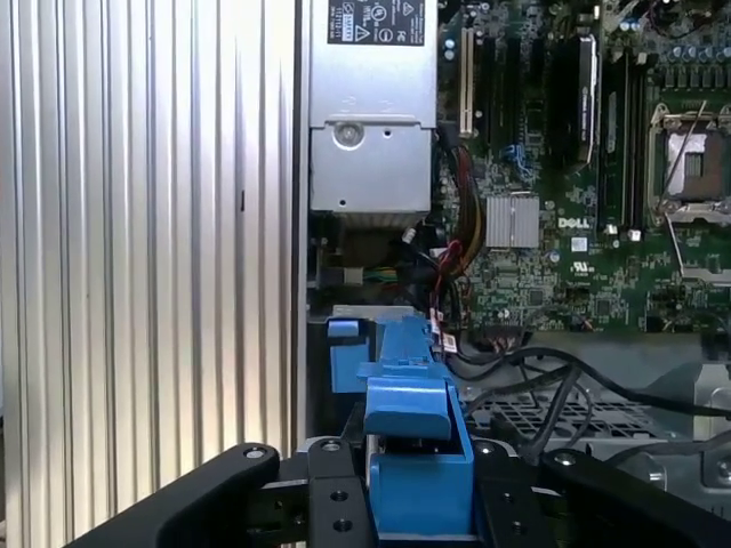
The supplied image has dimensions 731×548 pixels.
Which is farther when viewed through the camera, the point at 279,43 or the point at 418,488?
the point at 279,43

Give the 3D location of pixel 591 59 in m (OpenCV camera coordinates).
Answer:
(0.155, -0.151, 0.307)

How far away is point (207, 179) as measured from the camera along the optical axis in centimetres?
39.6

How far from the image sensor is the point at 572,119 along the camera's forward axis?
31.9 cm

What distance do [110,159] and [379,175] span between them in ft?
0.93

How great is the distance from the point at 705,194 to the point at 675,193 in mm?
25

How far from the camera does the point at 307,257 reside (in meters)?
0.26

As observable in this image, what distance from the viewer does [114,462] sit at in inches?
15.72

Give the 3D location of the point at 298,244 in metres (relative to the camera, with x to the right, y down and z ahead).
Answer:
(-0.034, -0.018, 0.232)

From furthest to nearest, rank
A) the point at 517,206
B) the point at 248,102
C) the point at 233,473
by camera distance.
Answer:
the point at 248,102, the point at 517,206, the point at 233,473

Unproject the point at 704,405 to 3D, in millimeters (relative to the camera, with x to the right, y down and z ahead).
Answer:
(230, 85, 303)

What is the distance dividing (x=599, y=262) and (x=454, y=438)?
32.3cm

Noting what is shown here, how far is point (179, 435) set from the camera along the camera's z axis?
0.40m

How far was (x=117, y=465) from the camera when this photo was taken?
399 mm

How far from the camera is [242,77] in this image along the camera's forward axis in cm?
39.5

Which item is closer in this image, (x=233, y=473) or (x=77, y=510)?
(x=233, y=473)

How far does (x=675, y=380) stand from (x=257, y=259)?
34.0 centimetres

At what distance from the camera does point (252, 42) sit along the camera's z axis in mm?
394

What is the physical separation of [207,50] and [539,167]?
304 millimetres

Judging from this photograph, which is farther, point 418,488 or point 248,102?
point 248,102

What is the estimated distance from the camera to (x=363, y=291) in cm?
31.5

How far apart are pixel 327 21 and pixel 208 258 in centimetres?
23.3

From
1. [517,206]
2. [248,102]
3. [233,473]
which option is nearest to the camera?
[233,473]
